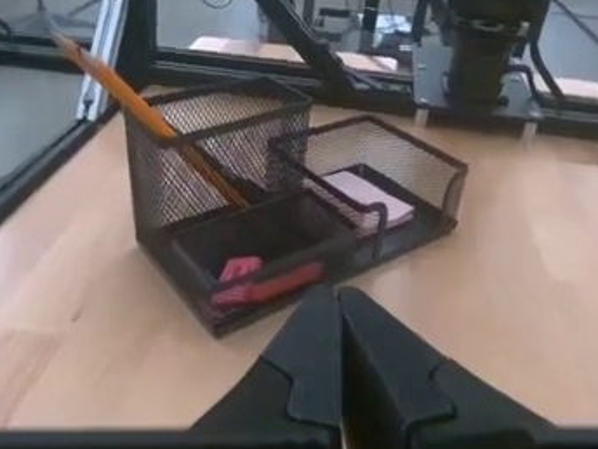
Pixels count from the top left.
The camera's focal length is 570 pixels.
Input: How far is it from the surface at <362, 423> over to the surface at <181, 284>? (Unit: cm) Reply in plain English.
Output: Measured in 3D, the distance from the surface at <362, 423> to the surface at <181, 284> is 25.9cm.
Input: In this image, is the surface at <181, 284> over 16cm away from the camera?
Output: Yes
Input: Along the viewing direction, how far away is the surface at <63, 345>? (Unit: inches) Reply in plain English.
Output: Looking through the camera, the surface at <63, 345> is about 11.7in away.
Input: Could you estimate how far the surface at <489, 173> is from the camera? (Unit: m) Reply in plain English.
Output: The estimated depth of the surface at <489, 173> from the camera is 0.503m.
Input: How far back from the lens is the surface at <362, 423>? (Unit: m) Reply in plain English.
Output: Seen from the camera, the surface at <362, 423> lies at a depth of 0.082m.
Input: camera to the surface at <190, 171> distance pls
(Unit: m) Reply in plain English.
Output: The surface at <190, 171> lies at roughly 0.321m from the camera.
